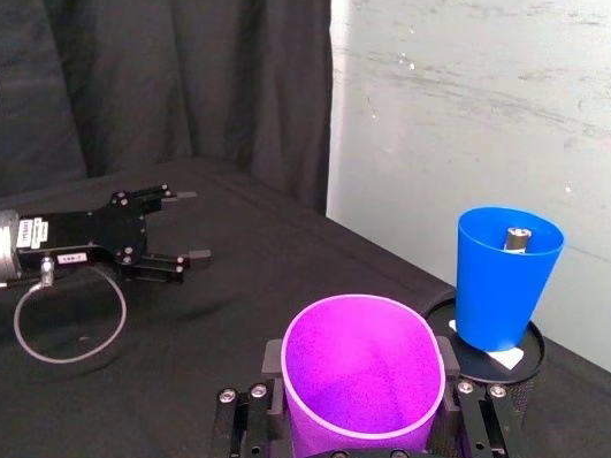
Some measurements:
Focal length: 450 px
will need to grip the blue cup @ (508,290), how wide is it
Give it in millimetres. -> Somewhere near 54 millimetres.
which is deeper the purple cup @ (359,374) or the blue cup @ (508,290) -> I think the blue cup.
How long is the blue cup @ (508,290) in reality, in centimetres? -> around 9.6 centimetres
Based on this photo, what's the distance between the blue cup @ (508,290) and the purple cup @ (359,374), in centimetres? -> Roughly 13.9 centimetres.
